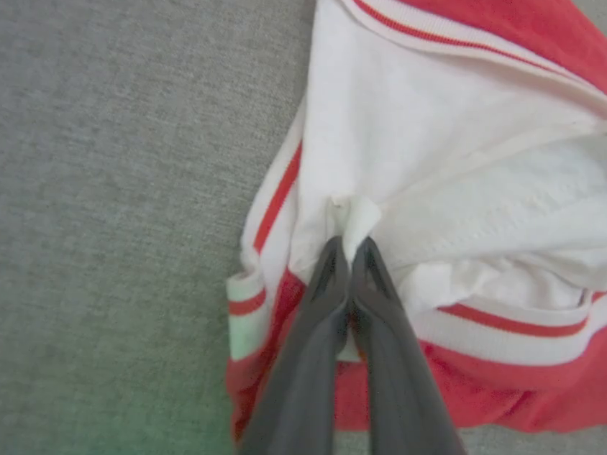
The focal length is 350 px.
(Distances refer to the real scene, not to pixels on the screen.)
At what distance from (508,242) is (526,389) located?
48mm

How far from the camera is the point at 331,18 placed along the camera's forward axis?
122 mm

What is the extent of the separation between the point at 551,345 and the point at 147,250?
120mm

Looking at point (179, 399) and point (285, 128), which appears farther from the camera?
point (285, 128)

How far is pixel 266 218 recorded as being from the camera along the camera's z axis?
0.102m

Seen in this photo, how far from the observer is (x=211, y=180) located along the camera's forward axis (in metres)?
0.101

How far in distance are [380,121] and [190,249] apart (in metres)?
0.074

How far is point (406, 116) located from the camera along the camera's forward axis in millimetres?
120

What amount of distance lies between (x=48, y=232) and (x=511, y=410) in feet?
0.476

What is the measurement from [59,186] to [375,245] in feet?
0.274

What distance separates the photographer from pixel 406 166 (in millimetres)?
115

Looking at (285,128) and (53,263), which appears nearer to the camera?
(53,263)

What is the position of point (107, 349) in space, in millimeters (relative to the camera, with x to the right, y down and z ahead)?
(-47, 29, 88)

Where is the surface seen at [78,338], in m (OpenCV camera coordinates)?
(-0.053, 0.026, 0.087)

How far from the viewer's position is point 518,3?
0.127 metres

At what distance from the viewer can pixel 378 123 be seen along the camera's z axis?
0.386 ft

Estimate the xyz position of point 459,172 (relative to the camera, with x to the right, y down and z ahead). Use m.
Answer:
(0.048, -0.017, 0.105)

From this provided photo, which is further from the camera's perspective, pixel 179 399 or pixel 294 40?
pixel 294 40

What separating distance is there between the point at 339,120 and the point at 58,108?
0.080 metres

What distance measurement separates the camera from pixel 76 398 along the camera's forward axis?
0.278 feet

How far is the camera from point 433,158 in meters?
0.116
